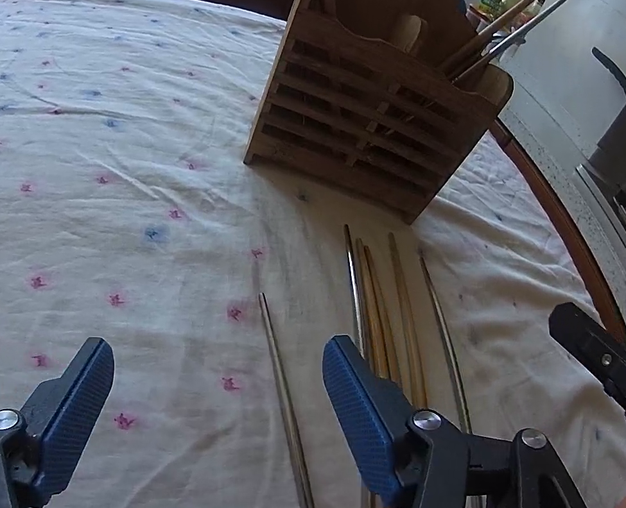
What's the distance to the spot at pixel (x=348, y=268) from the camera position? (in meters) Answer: 0.247 m
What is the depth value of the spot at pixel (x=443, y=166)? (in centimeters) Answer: 26.9 cm
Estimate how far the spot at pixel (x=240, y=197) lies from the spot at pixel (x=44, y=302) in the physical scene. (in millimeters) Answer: 134 mm
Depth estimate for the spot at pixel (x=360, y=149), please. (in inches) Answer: 10.2 in
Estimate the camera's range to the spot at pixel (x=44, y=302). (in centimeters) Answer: 14.6 cm
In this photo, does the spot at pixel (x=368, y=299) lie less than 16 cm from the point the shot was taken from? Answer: no
